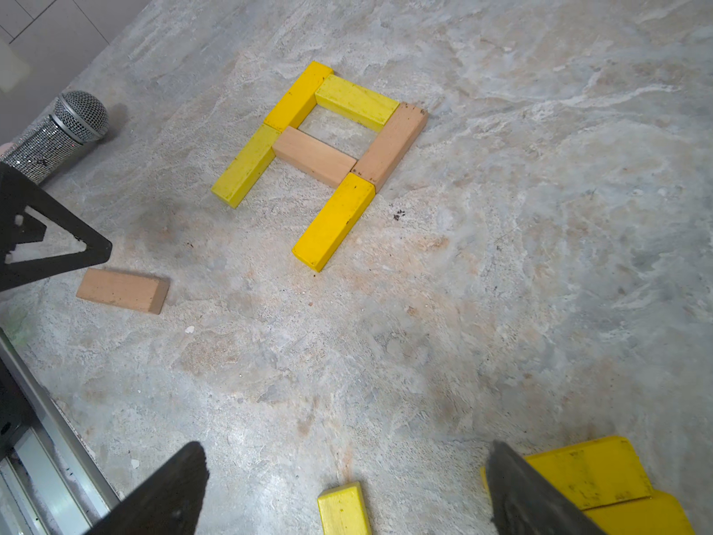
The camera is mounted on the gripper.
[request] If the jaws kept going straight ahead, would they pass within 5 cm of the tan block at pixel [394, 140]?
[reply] no
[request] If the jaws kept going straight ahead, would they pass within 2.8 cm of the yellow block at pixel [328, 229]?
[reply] yes
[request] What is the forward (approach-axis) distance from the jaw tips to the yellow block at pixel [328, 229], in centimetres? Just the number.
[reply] 20.1
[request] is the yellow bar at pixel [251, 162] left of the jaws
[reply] yes
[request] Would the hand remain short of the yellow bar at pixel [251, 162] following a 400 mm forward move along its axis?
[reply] no
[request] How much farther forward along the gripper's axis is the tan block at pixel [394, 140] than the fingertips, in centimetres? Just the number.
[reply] 25.2
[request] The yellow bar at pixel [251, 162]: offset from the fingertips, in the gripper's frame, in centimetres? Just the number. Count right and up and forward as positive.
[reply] [-9.6, 5.3, 26.9]
